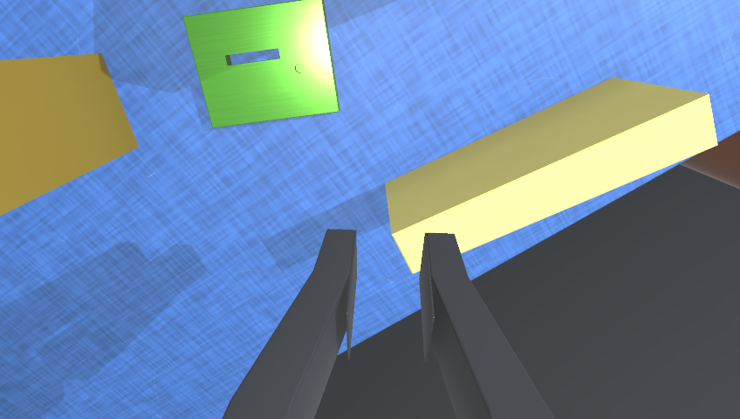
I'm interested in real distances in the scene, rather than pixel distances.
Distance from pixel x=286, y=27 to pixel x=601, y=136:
17 cm
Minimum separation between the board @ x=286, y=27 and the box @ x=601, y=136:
6 cm
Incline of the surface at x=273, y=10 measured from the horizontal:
0 deg
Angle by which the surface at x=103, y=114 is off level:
90 deg
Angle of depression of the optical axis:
67 deg
